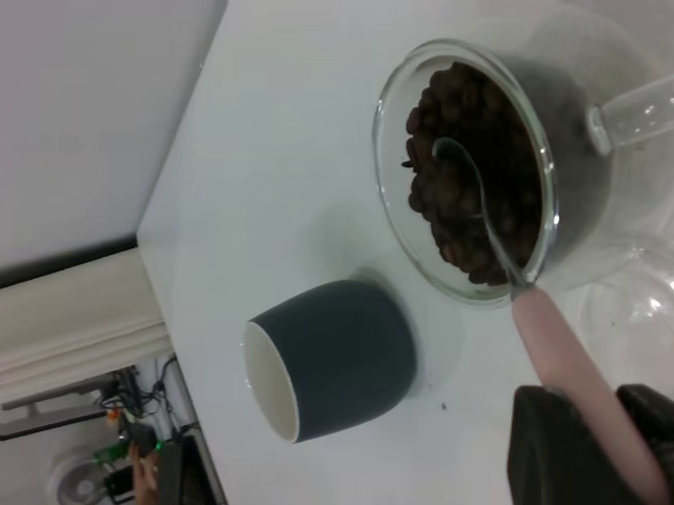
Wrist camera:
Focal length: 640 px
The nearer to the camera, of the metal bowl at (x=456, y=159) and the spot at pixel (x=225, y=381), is the metal bowl at (x=456, y=159).
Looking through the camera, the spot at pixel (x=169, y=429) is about 1.57 m away.
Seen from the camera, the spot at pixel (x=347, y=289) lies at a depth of 0.40 m.
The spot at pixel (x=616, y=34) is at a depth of 0.23 m.
